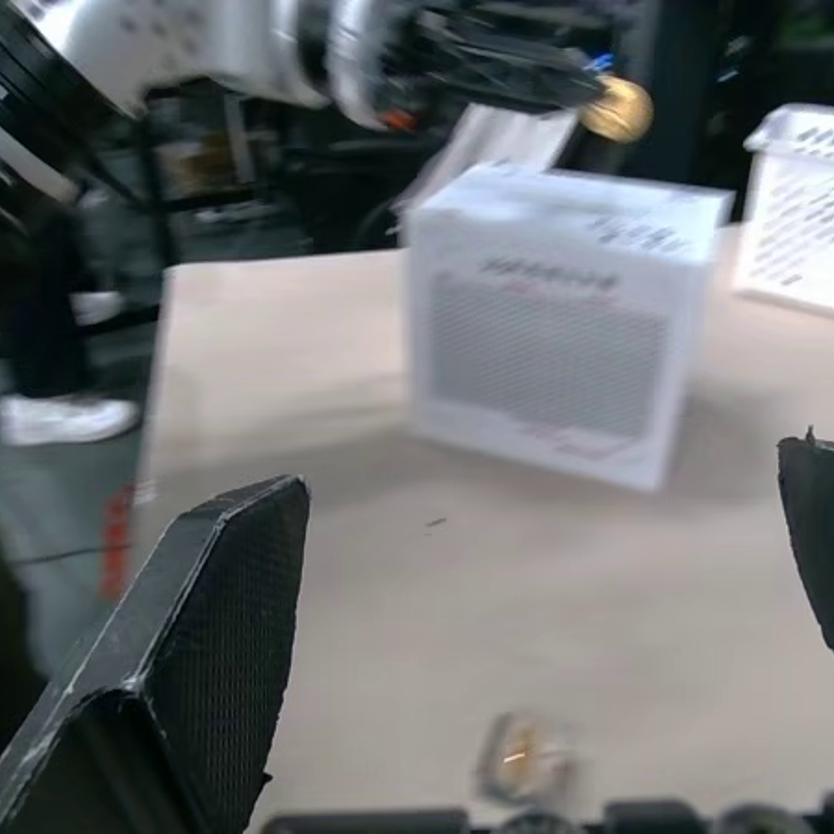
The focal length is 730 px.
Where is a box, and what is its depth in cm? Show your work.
Position in the image: (558, 319)
Opposite edges: (407, 279), (692, 345)
Span in pixels = √((692 - 407)² + (345 - 279)²) = 293 px
Real span ≈ 16.3 cm
Distance = focal length × real span / span in pixels = 730 × 16.3 / 293 = 40.6 cm
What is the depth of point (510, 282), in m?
0.389
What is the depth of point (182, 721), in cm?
6.4
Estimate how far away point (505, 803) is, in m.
0.270
